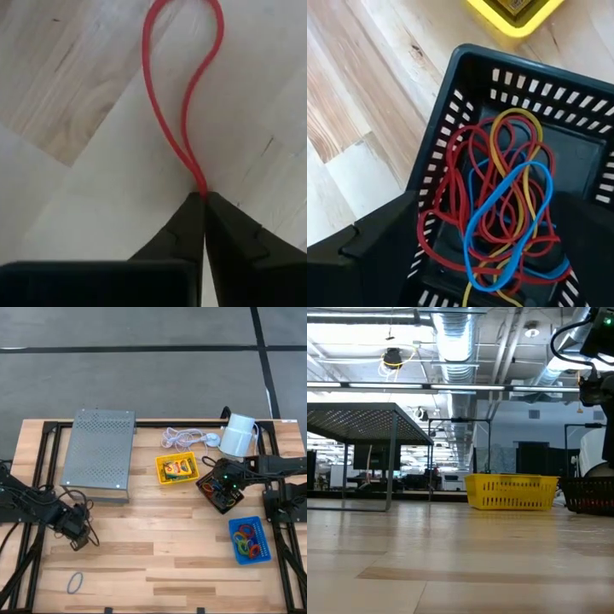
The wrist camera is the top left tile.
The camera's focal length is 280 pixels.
> What distance separates point (90, 43) from the camera?
9.0 cm
> What is the distance between the camera and point (48, 37)?
9.0 cm
> From the camera, how far is point (5, 82)?
9.5 cm
> What is the depth value of point (95, 93)?
9.5 cm
> Next, the distance between point (48, 37) and point (5, 82).
2.1 cm
